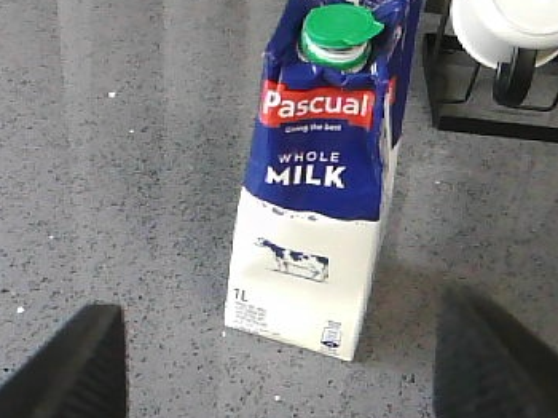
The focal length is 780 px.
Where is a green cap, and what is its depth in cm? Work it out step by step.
Location: (337, 26)
Edge pixels: (303, 26), (383, 26)
Apparent span = 383 − 303 = 80 px
Real span ≈ 3.4 cm
Depth = focal length × real span ÷ apparent span = 780 × 3.4 ÷ 80 = 33.1 cm
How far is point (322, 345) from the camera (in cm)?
43.1
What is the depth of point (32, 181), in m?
0.52
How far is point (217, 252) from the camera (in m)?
0.49
